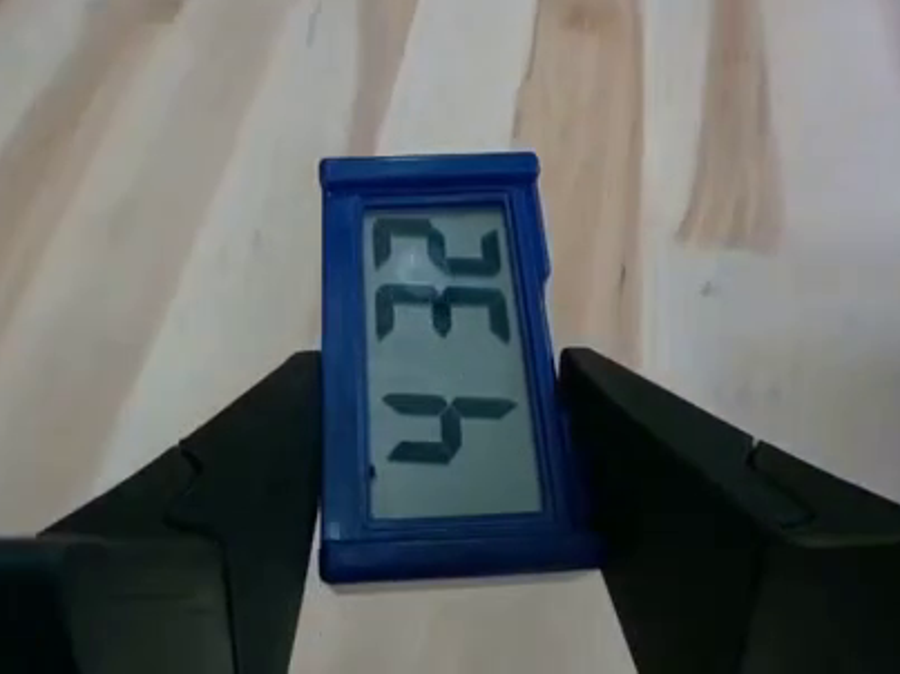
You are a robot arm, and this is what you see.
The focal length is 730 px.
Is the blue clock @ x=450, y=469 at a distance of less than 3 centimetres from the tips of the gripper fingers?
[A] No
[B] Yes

B

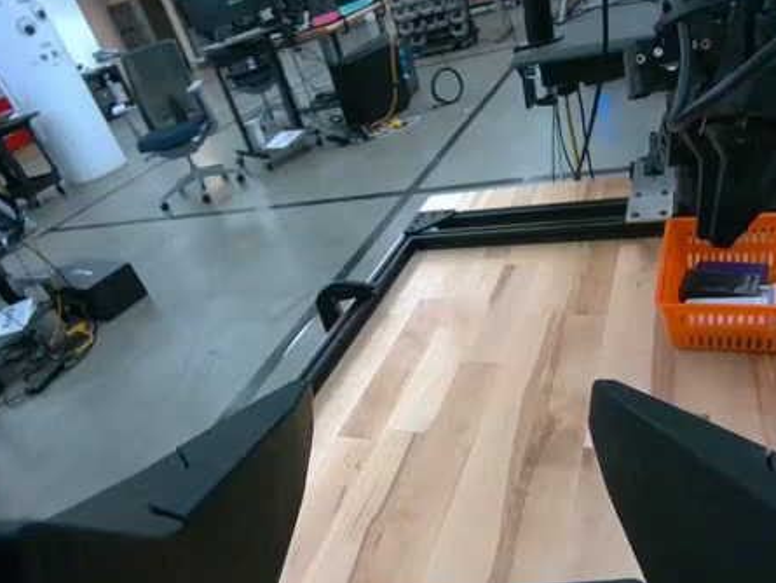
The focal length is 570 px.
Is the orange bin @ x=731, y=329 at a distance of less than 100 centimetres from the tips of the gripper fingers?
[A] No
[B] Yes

B

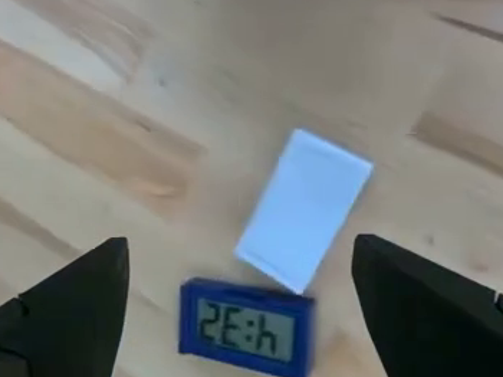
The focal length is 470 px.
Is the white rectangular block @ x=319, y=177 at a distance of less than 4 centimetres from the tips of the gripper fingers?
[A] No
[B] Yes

A

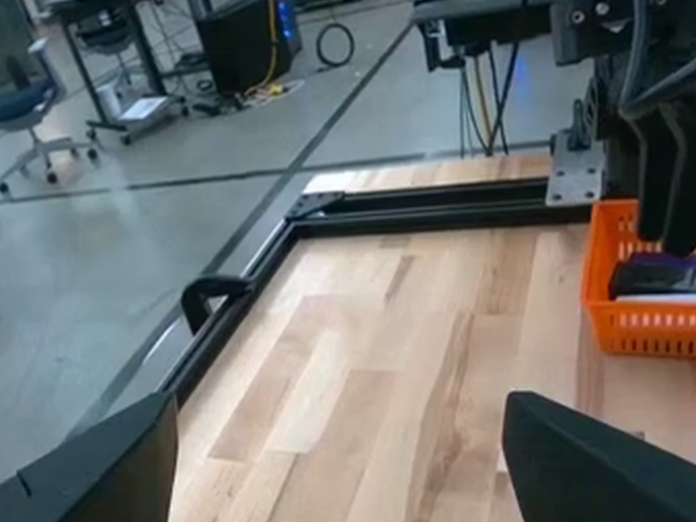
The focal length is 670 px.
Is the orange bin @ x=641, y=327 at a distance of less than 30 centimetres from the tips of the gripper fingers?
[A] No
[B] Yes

A

